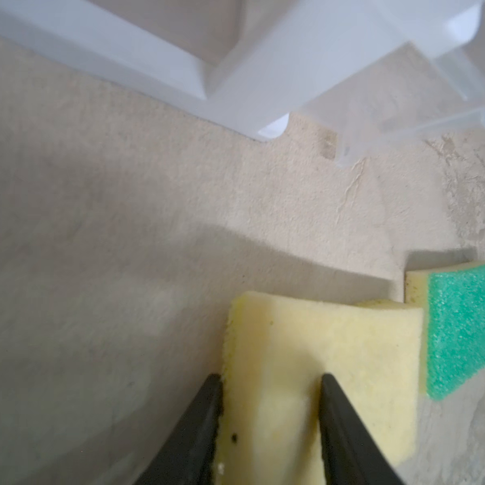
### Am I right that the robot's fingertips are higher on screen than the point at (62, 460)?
Yep

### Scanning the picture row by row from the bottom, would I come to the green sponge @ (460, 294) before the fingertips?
Nope

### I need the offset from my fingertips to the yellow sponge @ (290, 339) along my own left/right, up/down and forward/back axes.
Right: 0.5 cm, then up: 2.3 cm, then back: 0.1 cm

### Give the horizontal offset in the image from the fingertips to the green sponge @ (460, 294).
Right: 12.3 cm

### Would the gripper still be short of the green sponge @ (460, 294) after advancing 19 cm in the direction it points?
Nope

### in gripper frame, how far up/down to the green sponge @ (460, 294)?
Down: 2.5 cm

